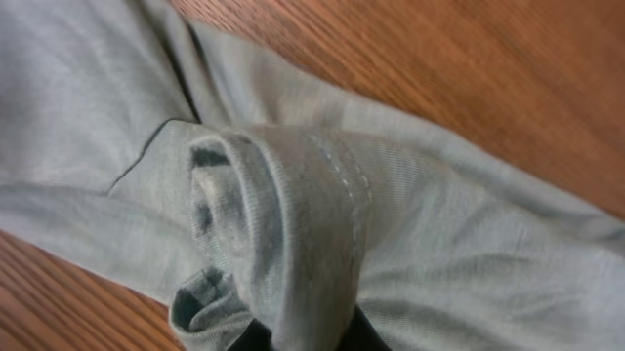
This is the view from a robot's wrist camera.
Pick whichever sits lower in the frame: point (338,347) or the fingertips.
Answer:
Point (338,347) is lower in the frame.
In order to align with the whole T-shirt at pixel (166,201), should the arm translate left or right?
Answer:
I'm going with left.
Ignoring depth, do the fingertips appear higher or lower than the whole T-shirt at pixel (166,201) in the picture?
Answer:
In the picture, the fingertips appear lower than the whole T-shirt at pixel (166,201).
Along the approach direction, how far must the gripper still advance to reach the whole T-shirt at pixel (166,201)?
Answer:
0.06 metres more.
